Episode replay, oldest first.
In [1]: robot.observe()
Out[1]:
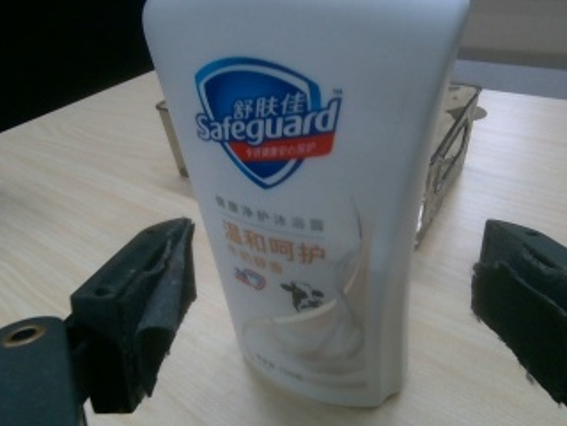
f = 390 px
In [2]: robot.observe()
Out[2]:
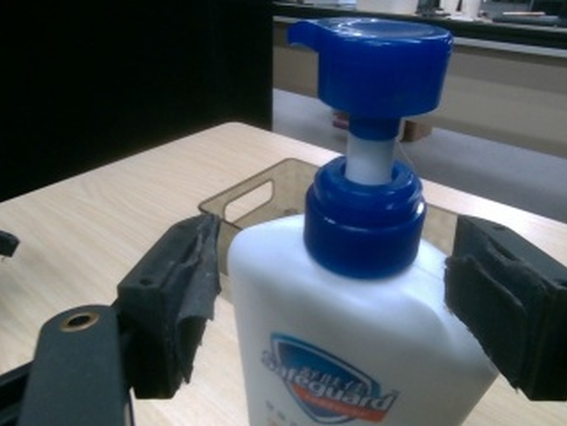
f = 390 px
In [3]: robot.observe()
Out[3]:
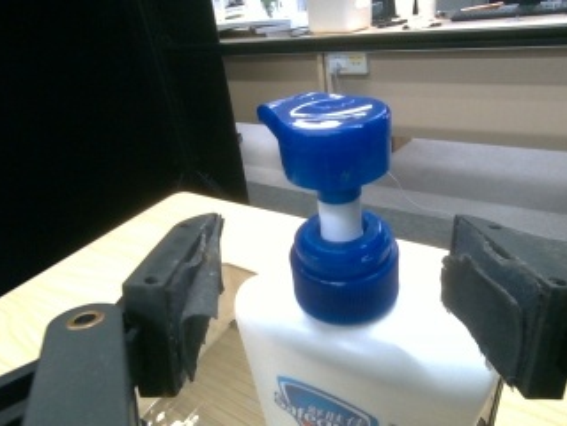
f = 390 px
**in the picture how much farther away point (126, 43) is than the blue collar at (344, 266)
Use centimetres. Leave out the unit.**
126.0

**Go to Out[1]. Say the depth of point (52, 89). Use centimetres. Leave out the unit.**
120.5

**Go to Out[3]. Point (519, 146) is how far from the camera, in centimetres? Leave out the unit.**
132.7

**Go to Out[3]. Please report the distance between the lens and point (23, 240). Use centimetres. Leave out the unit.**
120.8

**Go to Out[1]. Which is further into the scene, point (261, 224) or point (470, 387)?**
point (470, 387)

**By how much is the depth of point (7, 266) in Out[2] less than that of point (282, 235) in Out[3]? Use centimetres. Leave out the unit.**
11.8

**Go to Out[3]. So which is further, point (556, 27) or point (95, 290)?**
point (556, 27)

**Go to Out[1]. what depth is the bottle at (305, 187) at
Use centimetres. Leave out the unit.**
11.9

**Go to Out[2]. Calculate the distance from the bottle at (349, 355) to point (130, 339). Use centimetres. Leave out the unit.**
7.2

